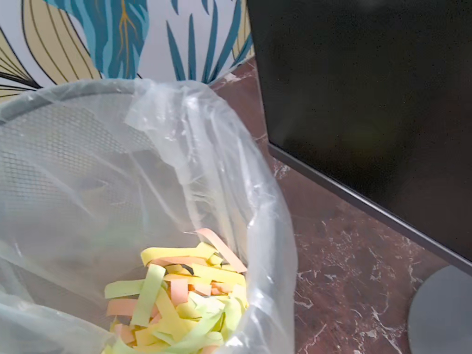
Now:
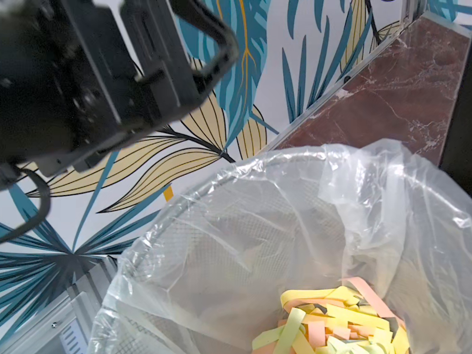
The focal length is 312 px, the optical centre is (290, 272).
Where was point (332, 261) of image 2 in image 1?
[184, 214]
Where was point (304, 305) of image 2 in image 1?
[170, 265]
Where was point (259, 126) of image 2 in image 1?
hidden
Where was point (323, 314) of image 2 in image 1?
[190, 274]
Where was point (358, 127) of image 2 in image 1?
[244, 109]
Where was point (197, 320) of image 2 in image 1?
[22, 255]
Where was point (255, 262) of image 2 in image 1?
[97, 205]
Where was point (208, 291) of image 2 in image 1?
[34, 226]
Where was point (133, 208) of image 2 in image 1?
out of view
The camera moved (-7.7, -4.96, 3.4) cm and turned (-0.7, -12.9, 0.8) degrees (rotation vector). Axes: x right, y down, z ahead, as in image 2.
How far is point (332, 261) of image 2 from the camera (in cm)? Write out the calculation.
In image 1: (184, 214)
Lens distortion: small
With the camera's turn undone = (184, 214) rotated by (0.7, 12.9, -0.8) degrees = (257, 214)
Disparity in x = 257 − 332 = -75 px
Pixels from centre = 257 − 290 = -33 px
Depth = (focal length × move right − pixels from centre × move ahead) ÷ disparity = (312 × (-7.7) − (-33) × 3.4) ÷ (-75) = (-2402.4 − (-112.2)) ÷ (-75) = -2290.2 ÷ (-75) = 30.5 cm
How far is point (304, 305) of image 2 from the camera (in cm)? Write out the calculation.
In image 1: (170, 265)
Lens distortion: small
With the camera's turn undone = (170, 265) rotated by (0.7, 12.9, -0.8) degrees = (245, 263)
Disparity in x = 245 − 304 = -59 px
Pixels from centre = 245 − 290 = -45 px
Depth = (focal length × move right − pixels from centre × move ahead) ÷ disparity = (312 × (-7.7) − (-45) × 3.4) ÷ (-59) = (-2402.4 − (-153)) ÷ (-59) = -2249.4 ÷ (-59) = 38.1 cm
